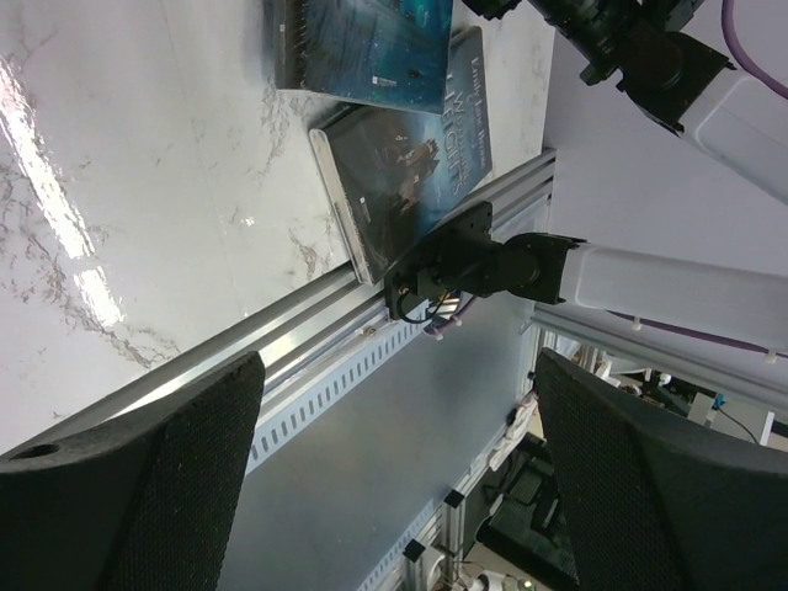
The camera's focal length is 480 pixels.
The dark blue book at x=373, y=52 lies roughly 25.6 centimetres from the fingertips.
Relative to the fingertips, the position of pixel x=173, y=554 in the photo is lower.
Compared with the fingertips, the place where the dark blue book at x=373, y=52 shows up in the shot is higher.
